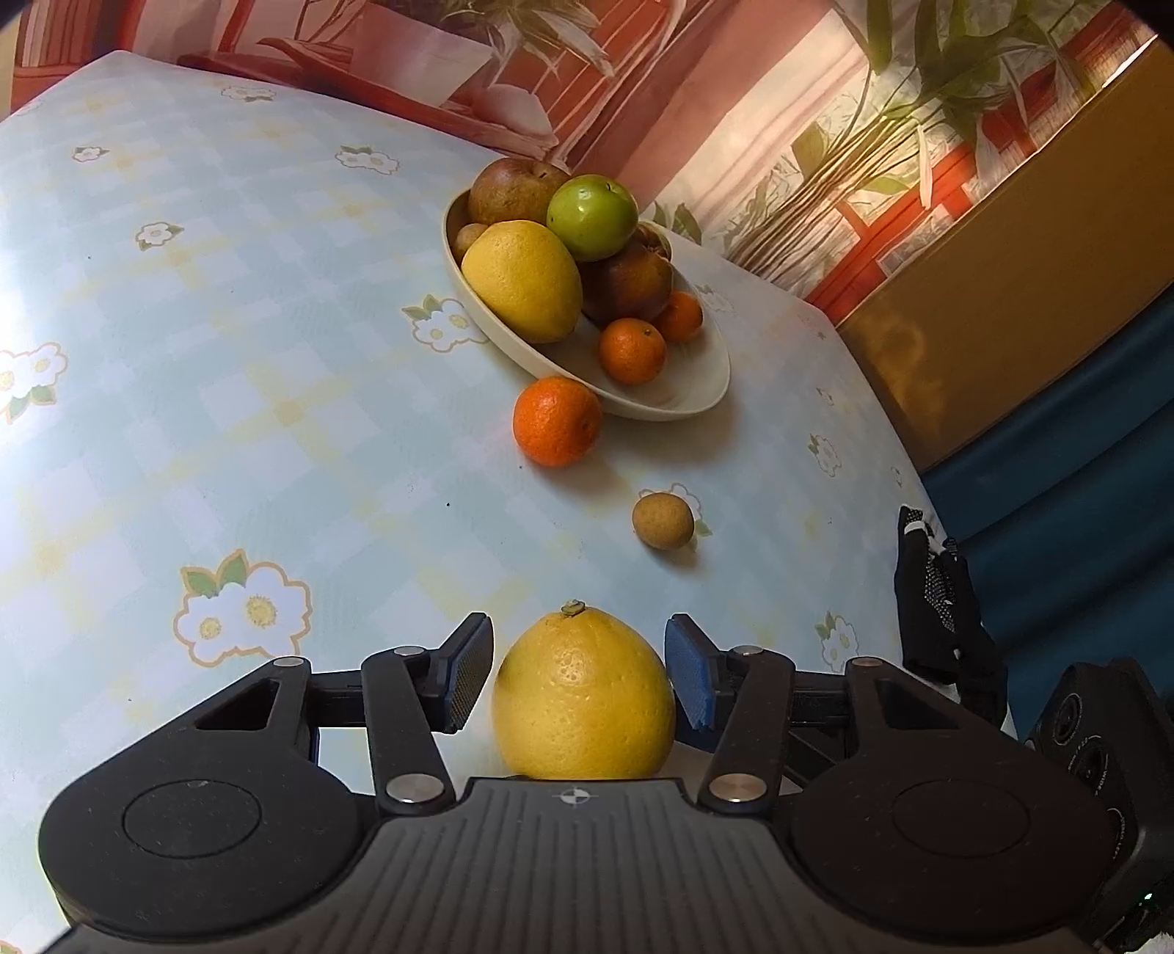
[INFO] proximity winner the plate at (x=695, y=379) vs the green apple: green apple
[INFO] the small brown fruit at (x=662, y=518) grasp width (centimetres): 2.7
[INFO] distance from the small brown fruit at (x=662, y=518) to the plate at (x=695, y=379) (centimetres): 12.7
